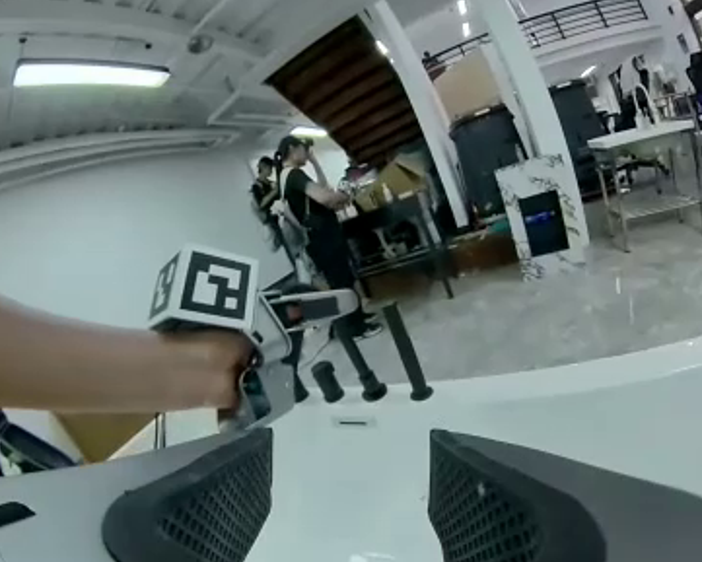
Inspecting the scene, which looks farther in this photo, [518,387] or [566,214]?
[566,214]

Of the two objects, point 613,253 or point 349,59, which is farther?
point 349,59

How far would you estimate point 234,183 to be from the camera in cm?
411.7

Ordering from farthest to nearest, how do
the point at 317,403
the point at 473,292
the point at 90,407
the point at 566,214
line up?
the point at 473,292 → the point at 566,214 → the point at 317,403 → the point at 90,407

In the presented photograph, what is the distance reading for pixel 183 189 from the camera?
338.3cm

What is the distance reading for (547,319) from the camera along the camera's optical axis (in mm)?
1496

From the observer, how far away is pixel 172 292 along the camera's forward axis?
0.195 m

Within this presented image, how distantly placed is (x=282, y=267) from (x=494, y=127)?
11.386 feet

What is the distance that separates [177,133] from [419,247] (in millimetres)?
2932

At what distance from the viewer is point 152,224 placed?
2958 mm

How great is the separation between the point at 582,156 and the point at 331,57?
2.776 metres

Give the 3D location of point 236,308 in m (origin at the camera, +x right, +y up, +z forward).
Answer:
(-0.089, -0.021, 0.218)

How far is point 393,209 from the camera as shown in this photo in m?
2.209

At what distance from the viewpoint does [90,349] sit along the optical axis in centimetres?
15.4

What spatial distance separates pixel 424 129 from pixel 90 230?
136.29 inches

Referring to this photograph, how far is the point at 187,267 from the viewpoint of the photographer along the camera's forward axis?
0.206m

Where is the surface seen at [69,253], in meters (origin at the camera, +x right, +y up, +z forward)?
(-2.681, 0.290, 2.145)

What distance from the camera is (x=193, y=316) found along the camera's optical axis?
0.648ft

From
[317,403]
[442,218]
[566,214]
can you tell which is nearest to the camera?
[317,403]

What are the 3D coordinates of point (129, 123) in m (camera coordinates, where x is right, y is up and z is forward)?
(-2.499, 1.825, 2.649)

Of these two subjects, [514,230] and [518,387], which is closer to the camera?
[518,387]

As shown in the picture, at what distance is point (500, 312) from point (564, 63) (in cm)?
819.2

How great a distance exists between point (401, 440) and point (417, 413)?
5.7cm
